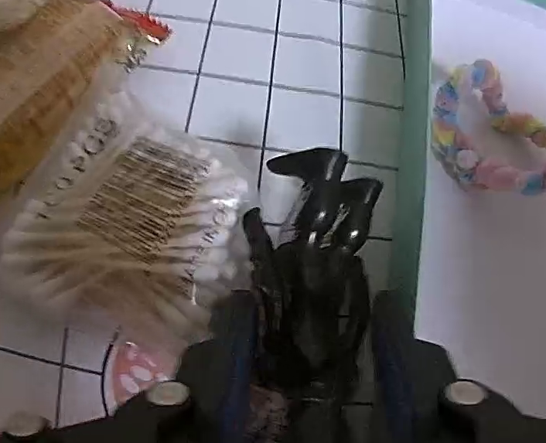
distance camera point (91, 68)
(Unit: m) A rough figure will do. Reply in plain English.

I'd estimate 0.15 m.

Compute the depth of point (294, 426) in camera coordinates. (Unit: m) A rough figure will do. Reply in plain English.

Roughly 0.11 m.

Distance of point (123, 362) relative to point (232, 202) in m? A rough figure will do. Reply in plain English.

It comes to 0.06 m.

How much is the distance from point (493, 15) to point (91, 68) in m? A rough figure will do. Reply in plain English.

I'd say 0.20 m.

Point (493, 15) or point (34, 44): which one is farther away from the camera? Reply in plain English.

That would be point (493, 15).

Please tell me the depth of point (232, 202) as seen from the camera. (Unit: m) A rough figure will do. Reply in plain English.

That's 0.13 m.

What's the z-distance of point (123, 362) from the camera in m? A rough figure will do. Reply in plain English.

Point (123, 362) sits about 0.14 m away.

